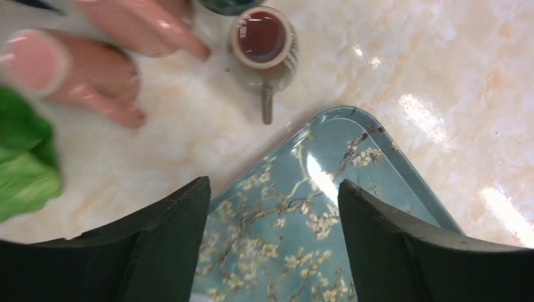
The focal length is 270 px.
### If the tray located at column 273, row 258 stays put, which way does the mug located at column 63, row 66 go to reach it, right or left?
[A] right
[B] left
A

### In image coordinates, must the tray located at column 273, row 258 move up or down to reach the mug?
[A] up
[B] down
A

### Destination is the tray located at column 273, row 258. Moving the mug there: closer to the camera or farther from the camera?
[A] closer
[B] farther
B

